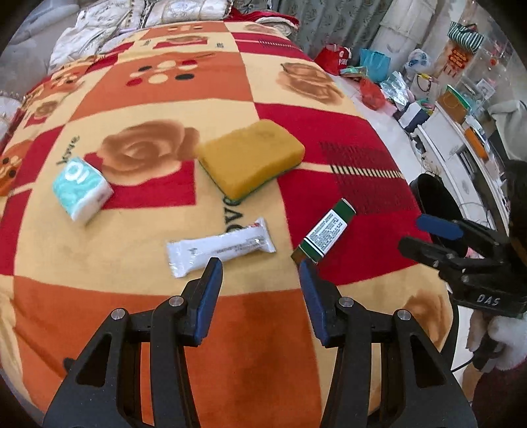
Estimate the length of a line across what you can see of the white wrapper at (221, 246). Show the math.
True span ≈ 8.8 cm
Edge pixels: (168, 261), (269, 234)
Span in the image = √((269 − 168)² + (261 − 234)²) = 105 px
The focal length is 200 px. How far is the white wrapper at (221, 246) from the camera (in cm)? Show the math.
Depth = focal length × true span ÷ span in the image = 200 × 8.8 ÷ 105 = 16.8 cm
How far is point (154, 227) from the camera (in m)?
0.164
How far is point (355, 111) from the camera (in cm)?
33.0
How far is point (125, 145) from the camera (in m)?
0.199
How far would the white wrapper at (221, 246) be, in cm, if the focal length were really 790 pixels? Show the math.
Depth = focal length × true span ÷ span in the image = 790 × 8.8 ÷ 105 = 66.2 cm
